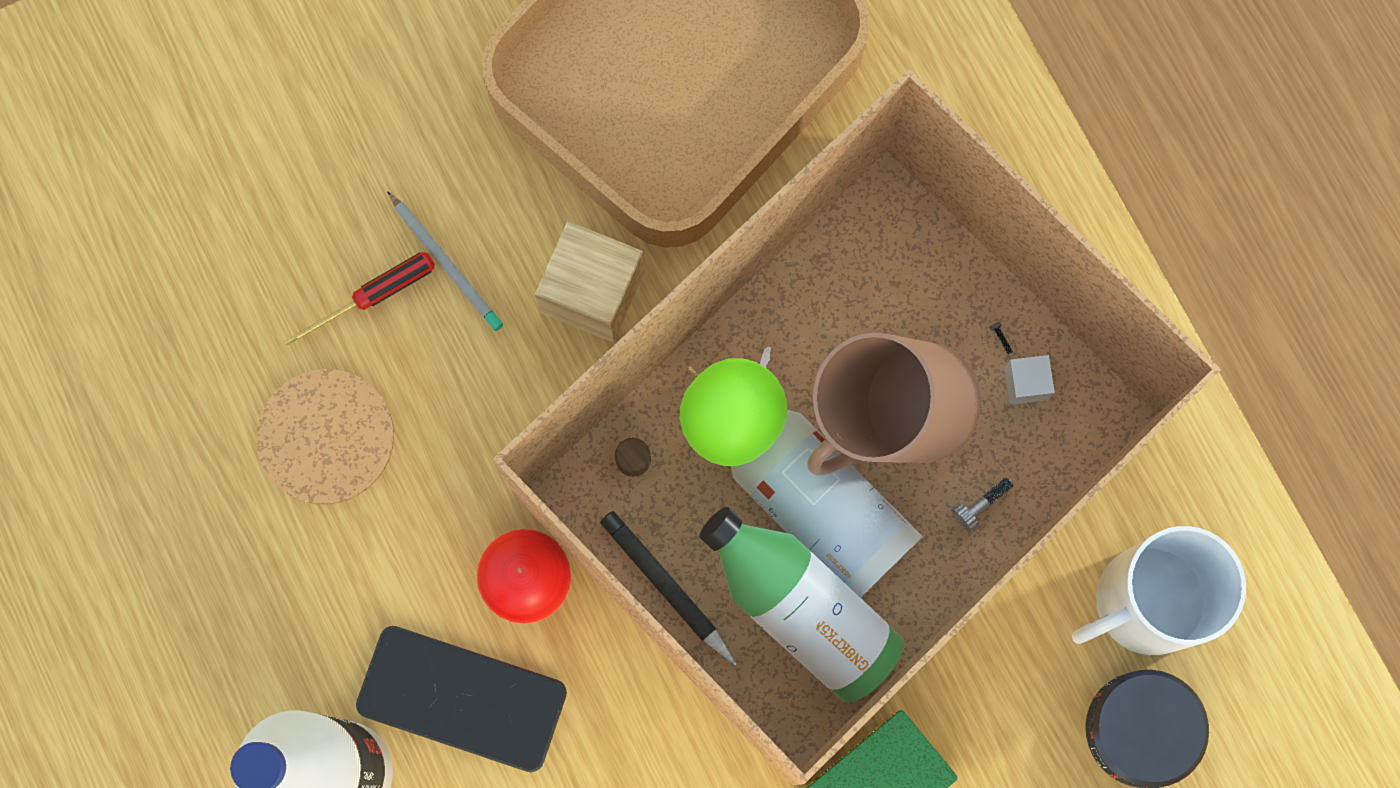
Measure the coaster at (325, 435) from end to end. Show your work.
True size ~ 10.3 cm
Edge pixels: (276, 485), (373, 388)
Size in pixels = sqrt((373 - 276)**2 + (485 - 388)**2) = 137 px
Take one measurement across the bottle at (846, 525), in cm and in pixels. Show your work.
True size ~ 12.2 cm
Edge pixels: (769, 448), (889, 568)
Size in pixels = sqrt((889 - 769)**2 + (568 - 448)**2) = 170 px
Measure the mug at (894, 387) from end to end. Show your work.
True size ~ 9.5 cm
Edge pixels: (894, 335), (894, 461)
Size in pixels = 461 - 335 = 126 px
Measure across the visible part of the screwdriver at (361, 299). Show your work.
True size ~ 12.9 cm
Edge pixels: (285, 343), (431, 259)
Size in pixels = sqrt((431 - 285)**2 + (343 - 259)**2) = 168 px
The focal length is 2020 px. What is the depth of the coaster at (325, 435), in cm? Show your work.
Depth = focal length * true size / size in pixels = 2020 * 10.3 / 137 = 151.9 cm
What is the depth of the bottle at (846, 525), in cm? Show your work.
Depth = focal length * true size / size in pixels = 2020 * 12.2 / 170 = 145.0 cm
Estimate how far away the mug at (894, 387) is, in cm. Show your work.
Depth = focal length * true size / size in pixels = 2020 * 9.5 / 126 = 152.3 cm
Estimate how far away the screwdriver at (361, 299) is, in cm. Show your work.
Depth = focal length * true size / size in pixels = 2020 * 12.9 / 168 = 155.1 cm
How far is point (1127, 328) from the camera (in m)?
1.454
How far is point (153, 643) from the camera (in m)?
1.511
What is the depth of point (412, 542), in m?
1.526
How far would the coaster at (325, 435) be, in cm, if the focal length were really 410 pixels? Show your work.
Depth = focal length * true size / size in pixels = 410 * 10.3 / 137 = 30.8 cm
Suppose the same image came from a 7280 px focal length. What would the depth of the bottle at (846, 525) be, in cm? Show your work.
Depth = focal length * true size / size in pixels = 7280 * 12.2 / 170 = 522.4 cm
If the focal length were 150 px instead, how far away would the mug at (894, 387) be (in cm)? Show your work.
Depth = focal length * true size / size in pixels = 150 * 9.5 / 126 = 11.3 cm
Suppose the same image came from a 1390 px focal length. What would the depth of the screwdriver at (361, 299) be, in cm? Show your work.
Depth = focal length * true size / size in pixels = 1390 * 12.9 / 168 = 106.7 cm
